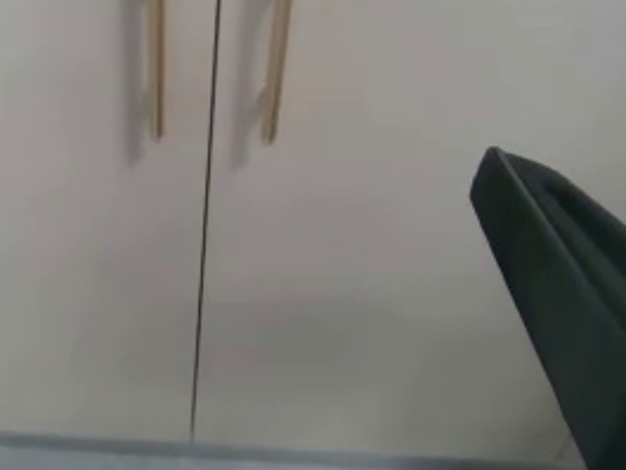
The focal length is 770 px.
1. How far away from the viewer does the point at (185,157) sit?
56.2 cm
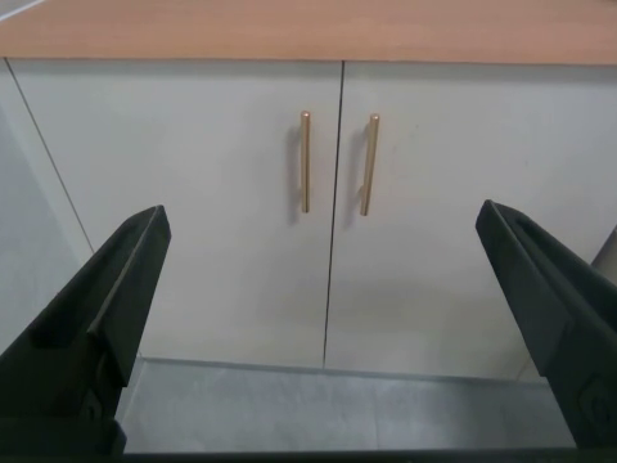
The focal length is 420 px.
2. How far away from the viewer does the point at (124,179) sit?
55.4 cm
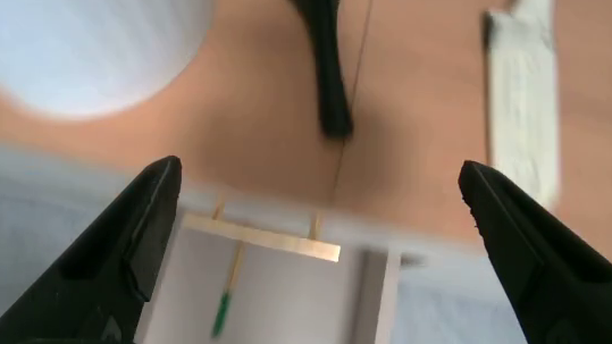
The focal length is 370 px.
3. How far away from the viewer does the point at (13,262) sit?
90.1 cm
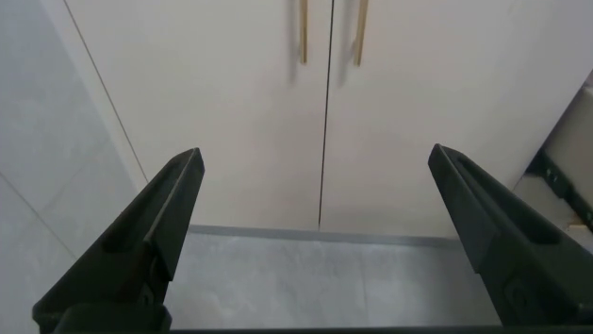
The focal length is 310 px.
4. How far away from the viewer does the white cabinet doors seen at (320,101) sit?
50.7 cm
